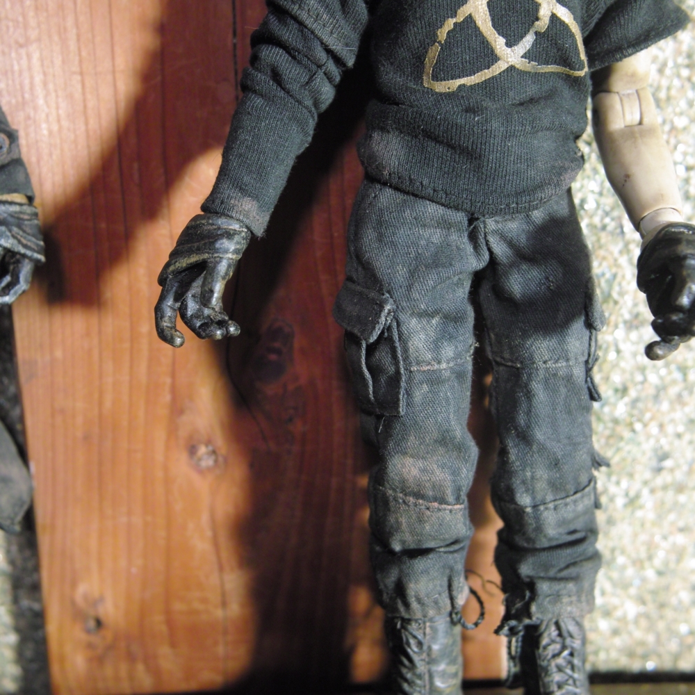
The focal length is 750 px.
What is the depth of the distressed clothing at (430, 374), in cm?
24.0
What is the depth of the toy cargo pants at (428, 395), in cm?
24.0
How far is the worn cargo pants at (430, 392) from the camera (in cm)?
24.0
